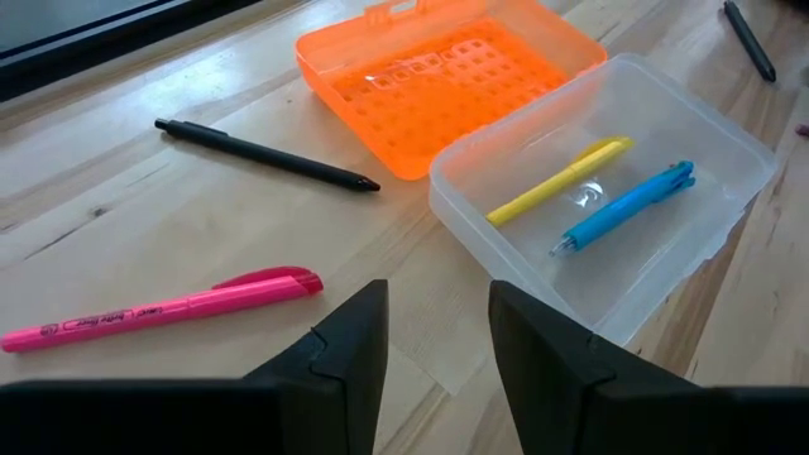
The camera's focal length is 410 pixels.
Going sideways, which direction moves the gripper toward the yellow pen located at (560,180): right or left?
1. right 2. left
1
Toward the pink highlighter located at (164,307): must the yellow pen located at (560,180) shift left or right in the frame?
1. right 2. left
2
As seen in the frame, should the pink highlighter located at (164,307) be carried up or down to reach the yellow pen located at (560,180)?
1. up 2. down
1
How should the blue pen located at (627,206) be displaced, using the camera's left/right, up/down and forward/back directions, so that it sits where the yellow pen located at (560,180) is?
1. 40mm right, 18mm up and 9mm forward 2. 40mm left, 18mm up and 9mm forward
2
